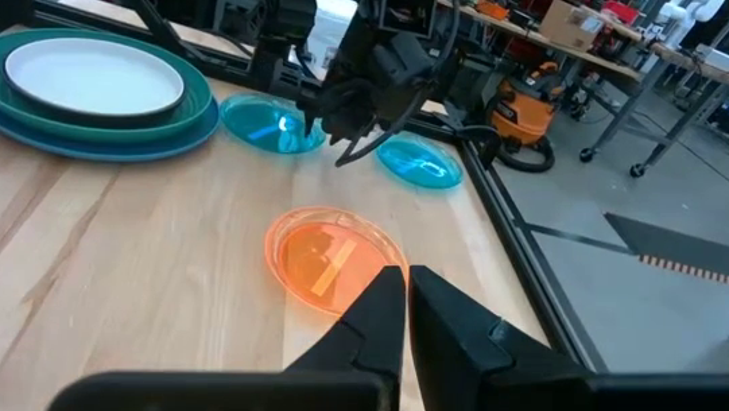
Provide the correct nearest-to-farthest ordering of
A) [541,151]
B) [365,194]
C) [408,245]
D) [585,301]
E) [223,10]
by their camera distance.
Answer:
[408,245], [365,194], [585,301], [223,10], [541,151]

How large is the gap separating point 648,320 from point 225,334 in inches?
90.64

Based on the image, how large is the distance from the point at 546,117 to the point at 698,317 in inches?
58.67

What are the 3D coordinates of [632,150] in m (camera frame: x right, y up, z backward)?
(2.527, 0.522, -4.079)

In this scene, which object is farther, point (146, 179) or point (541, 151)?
point (541, 151)

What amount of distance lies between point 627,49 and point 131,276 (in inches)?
145.50

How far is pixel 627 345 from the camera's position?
186.0 cm

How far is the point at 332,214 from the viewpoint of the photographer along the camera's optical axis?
1.712 ft

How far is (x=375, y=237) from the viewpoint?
1.695 feet

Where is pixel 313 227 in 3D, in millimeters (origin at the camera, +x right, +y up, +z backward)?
(-59, -24, -495)

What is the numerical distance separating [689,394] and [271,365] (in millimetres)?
348

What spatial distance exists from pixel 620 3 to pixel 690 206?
170.4cm

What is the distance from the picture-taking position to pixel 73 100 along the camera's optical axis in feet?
1.503

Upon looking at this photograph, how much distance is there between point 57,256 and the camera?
35.3 cm

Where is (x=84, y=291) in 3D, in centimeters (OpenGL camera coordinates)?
(-22.2, -6.8, -33.8)

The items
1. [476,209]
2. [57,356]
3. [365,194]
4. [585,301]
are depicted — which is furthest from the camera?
[585,301]

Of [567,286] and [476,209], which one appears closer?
[476,209]

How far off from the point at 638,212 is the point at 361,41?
10.519 ft

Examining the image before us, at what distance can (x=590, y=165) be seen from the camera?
3.460 metres

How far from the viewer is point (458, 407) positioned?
0.220 feet

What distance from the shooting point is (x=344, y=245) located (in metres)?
0.489

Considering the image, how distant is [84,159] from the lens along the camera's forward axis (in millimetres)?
449

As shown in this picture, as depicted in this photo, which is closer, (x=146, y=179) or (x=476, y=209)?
(x=146, y=179)
